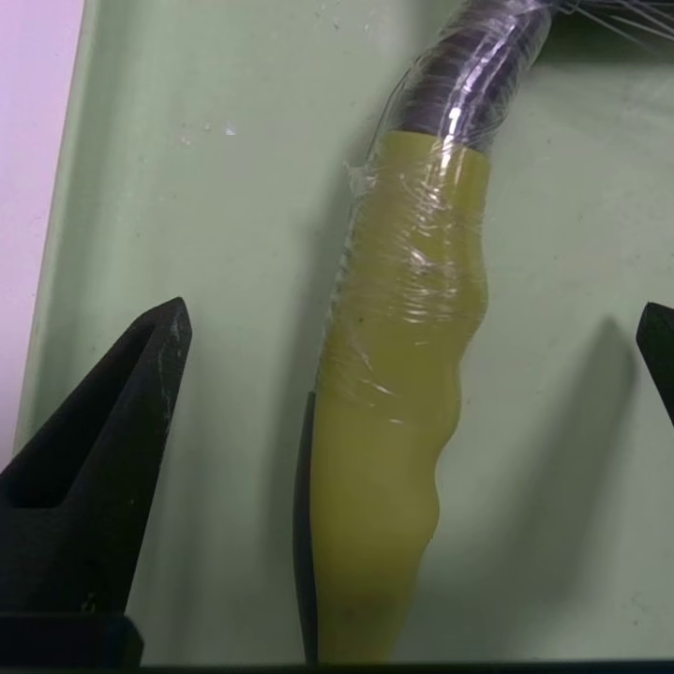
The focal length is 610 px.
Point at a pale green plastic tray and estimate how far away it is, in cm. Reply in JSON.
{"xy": [665, 202], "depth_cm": 13.2}
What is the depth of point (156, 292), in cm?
13.5
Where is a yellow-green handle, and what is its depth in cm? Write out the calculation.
Position in the image: (411, 303)
Endpoints: (317, 385), (458, 417)
Apparent span = sqrt((458 - 317)^2 + (417 - 385)^2) = 145 px
Actual span: about 2.7 cm
Depth = focal length * actual span / apparent span = 610 * 2.7 / 145 = 11.4 cm
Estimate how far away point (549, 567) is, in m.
0.138
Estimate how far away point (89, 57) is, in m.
0.126
